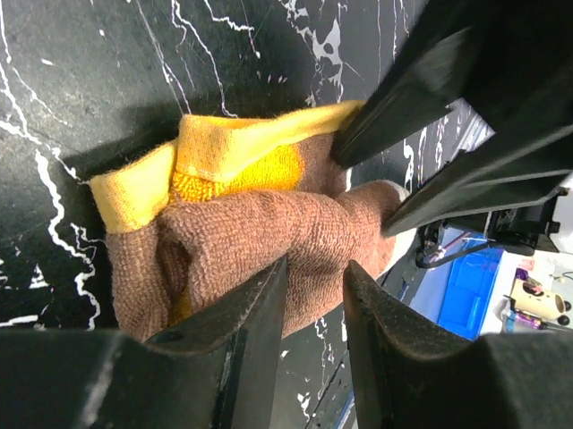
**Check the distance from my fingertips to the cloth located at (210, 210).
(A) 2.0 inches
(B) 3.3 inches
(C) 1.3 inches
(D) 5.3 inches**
A

